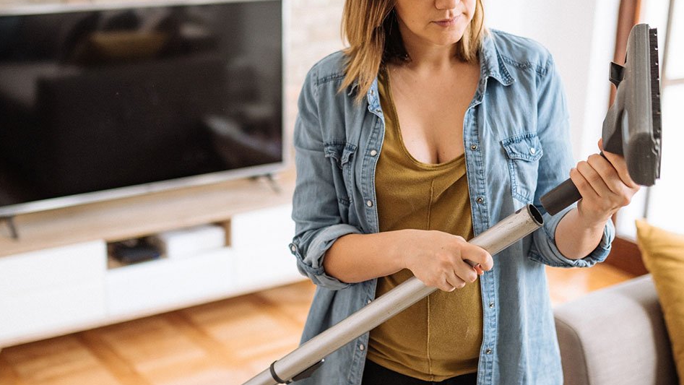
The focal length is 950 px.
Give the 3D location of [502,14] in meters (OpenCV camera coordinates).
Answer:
(0.67, -0.74, 3.99)

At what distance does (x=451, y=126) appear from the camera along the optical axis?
130 cm

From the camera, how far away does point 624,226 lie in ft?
12.8

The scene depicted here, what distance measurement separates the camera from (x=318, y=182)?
1323 mm

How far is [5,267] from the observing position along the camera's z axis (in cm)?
277

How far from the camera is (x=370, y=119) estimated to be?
1.28m

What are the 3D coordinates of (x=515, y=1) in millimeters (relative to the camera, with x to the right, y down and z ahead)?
(716, -789, 3968)

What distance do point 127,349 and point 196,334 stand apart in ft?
0.80

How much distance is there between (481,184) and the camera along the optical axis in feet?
4.15

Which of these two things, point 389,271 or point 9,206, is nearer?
point 389,271

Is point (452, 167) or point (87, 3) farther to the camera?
point (87, 3)

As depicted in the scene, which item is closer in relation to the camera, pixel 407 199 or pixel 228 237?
pixel 407 199

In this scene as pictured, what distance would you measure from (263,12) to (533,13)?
1266 millimetres

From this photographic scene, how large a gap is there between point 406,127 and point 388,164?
0.06m

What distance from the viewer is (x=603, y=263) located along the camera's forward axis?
391 cm

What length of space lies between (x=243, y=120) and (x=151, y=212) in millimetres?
462

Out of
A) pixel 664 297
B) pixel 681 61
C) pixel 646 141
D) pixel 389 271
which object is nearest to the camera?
pixel 646 141

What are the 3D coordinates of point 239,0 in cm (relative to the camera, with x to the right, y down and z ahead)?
(-35, -65, 319)

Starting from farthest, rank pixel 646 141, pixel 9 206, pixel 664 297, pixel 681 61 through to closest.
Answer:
pixel 681 61 > pixel 9 206 > pixel 664 297 > pixel 646 141

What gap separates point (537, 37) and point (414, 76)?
2.74 meters

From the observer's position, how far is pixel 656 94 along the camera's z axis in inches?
40.4

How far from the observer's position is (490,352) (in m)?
1.31

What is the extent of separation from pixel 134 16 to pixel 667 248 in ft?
5.92
